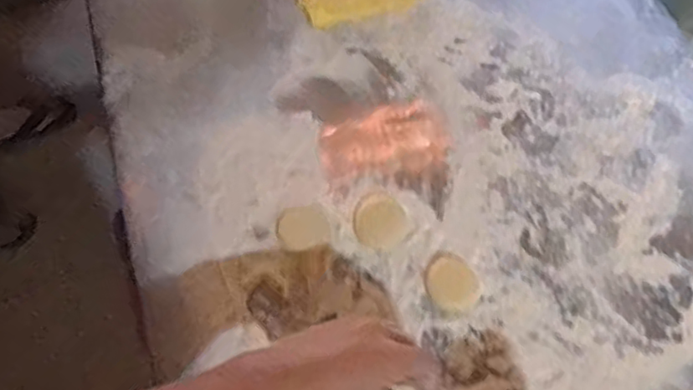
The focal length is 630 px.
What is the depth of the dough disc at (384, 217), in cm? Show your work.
Endpoints: (381, 191), (381, 250)
Actual size ≈ 5.6 cm
Size in the image = 250 - 191 = 59 px
Depth = focal length * actual size / size in the image = 630 * 5.6 / 59 = 59.8 cm
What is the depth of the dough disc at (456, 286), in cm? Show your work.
Endpoints: (451, 253), (451, 313)
Actual size ≈ 5.6 cm
Size in the image = 313 - 253 = 60 px
Depth = focal length * actual size / size in the image = 630 * 5.6 / 60 = 58.8 cm
